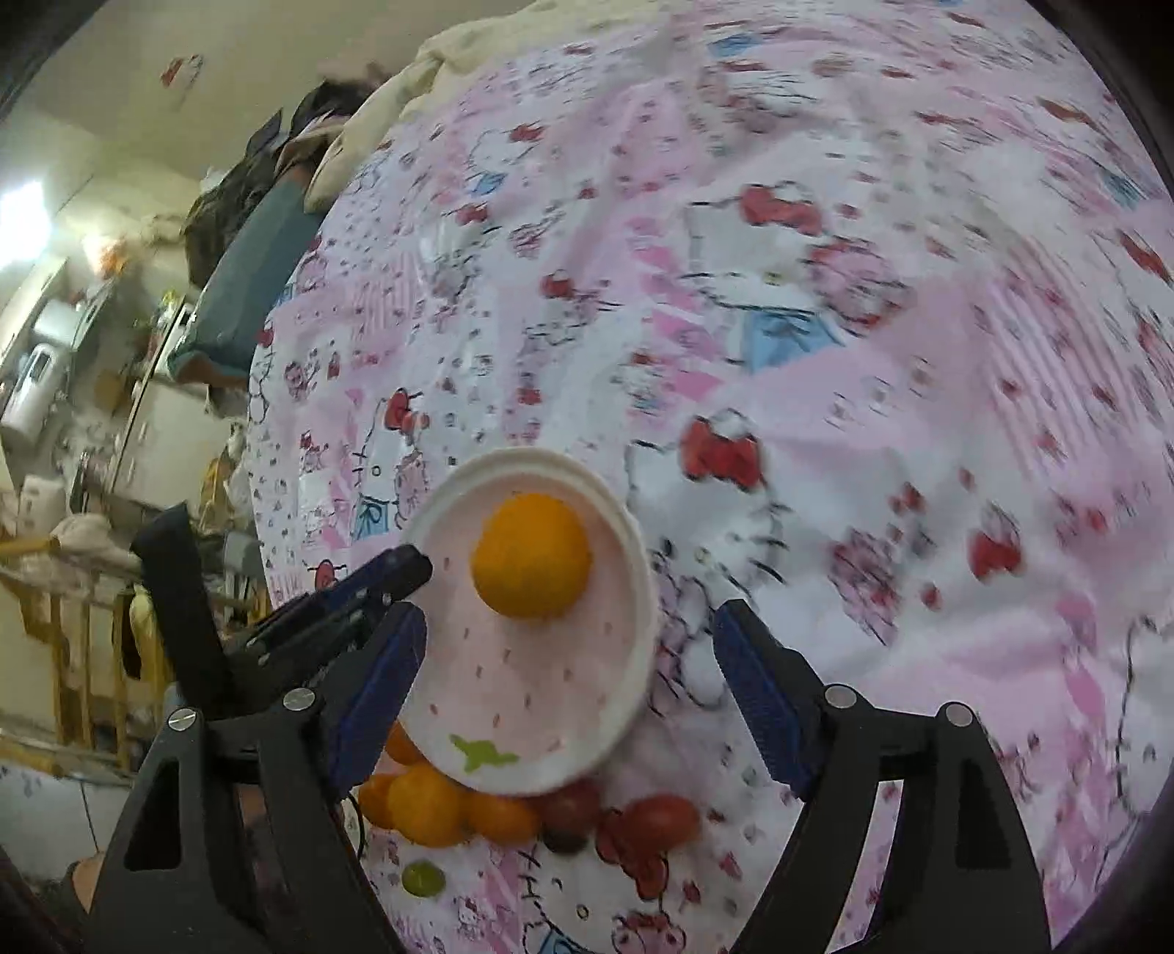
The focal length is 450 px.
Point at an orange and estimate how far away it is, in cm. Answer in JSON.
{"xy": [532, 558], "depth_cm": 20.9}
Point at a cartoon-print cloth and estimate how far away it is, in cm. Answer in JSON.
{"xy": [829, 276], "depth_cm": 18.3}
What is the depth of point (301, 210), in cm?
56.7
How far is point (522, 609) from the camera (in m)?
0.222
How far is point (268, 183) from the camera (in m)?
0.549
